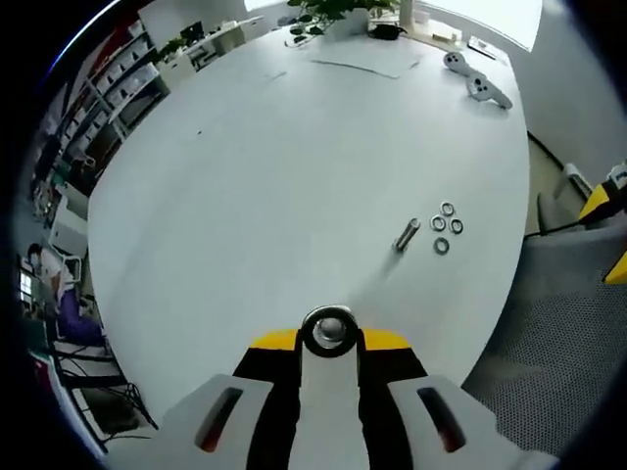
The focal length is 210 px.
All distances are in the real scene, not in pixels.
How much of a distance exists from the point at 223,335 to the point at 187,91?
78.5cm

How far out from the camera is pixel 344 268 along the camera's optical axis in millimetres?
210

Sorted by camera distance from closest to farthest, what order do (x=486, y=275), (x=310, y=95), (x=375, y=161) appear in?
(x=486, y=275)
(x=375, y=161)
(x=310, y=95)

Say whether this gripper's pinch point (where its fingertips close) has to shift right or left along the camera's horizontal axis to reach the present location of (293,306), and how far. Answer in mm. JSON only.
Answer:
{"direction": "left", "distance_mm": 30}

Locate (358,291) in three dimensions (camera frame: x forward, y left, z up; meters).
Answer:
(0.201, -0.033, -0.053)

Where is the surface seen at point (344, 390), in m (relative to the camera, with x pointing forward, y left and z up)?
(0.168, -0.019, -0.153)

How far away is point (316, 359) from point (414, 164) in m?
0.26

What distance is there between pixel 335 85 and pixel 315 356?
44.8 centimetres

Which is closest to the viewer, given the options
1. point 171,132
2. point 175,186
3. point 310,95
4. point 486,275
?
point 486,275

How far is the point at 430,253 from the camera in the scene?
204 mm

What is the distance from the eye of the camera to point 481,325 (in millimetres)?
167

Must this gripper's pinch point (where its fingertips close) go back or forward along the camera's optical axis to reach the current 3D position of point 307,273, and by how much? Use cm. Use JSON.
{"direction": "forward", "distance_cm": 8.9}

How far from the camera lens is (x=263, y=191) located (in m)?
0.26

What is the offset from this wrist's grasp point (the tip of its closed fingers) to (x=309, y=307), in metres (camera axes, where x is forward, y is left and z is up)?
(0.077, 0.014, -0.020)

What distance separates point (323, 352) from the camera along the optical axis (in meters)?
0.12

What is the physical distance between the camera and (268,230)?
0.24m

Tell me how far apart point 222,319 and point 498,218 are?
36.9 cm

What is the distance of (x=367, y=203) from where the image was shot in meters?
0.23

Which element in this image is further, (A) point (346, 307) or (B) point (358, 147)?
(B) point (358, 147)

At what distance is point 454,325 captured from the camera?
174 mm

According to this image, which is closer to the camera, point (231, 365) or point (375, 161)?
point (231, 365)

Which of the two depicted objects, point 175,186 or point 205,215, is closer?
point 205,215

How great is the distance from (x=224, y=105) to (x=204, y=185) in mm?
241

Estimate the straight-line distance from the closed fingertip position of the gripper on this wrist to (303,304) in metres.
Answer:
0.08

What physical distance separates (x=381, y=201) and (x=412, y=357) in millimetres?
187

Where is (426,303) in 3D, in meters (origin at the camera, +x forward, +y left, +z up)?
(0.187, -0.104, -0.066)

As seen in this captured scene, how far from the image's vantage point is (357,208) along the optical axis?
23.2 centimetres
